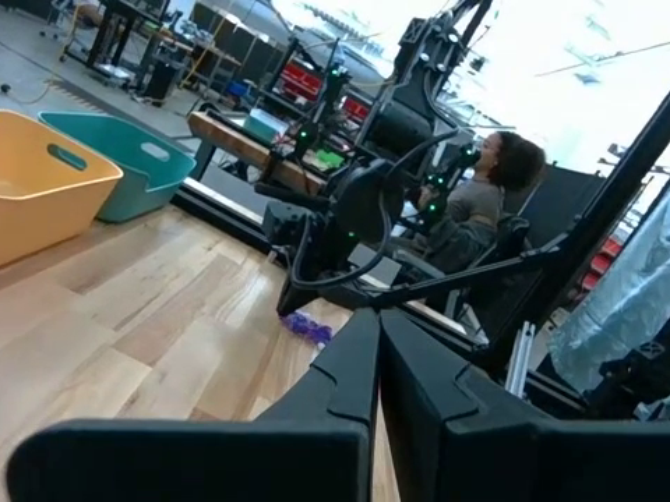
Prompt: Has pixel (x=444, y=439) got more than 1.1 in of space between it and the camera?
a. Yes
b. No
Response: a.

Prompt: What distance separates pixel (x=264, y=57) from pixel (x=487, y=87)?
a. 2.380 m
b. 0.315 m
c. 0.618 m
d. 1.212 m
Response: a.

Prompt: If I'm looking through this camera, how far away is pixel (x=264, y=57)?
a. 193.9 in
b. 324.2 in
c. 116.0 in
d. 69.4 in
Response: a.

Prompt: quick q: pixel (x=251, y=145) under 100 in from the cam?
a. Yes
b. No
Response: a.

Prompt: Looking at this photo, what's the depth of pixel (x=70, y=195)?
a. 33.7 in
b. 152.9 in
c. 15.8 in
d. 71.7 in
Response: c.

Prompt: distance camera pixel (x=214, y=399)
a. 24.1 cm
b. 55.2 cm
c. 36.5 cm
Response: c.

